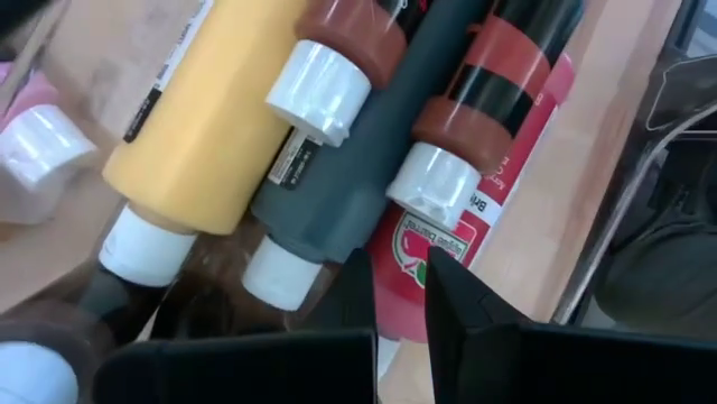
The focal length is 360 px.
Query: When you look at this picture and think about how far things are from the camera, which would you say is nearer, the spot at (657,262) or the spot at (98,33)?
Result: spot at (98,33)
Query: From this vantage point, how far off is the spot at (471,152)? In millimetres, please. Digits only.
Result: 116
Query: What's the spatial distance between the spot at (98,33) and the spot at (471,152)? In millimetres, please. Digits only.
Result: 156
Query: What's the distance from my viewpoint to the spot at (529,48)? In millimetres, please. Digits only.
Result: 114
